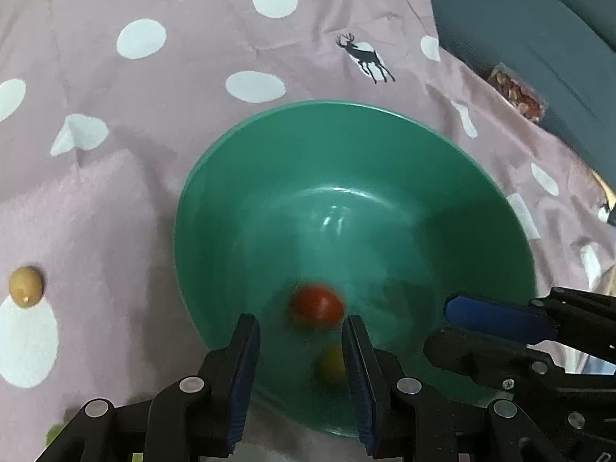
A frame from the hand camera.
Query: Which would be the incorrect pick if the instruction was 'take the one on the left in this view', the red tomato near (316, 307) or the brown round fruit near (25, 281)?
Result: the red tomato
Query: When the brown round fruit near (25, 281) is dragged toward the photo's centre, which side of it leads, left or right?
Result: right
